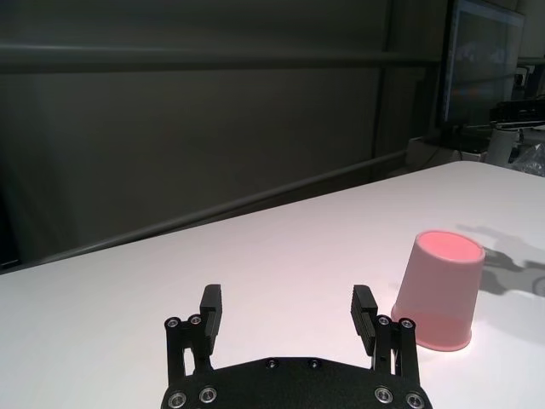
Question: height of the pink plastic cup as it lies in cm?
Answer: approx. 8.3 centimeters

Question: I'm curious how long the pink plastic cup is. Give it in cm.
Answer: approx. 9.7 centimeters

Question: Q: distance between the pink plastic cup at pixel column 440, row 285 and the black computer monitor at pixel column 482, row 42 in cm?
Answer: approx. 115.8 centimeters

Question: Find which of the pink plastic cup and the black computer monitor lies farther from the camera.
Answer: the black computer monitor

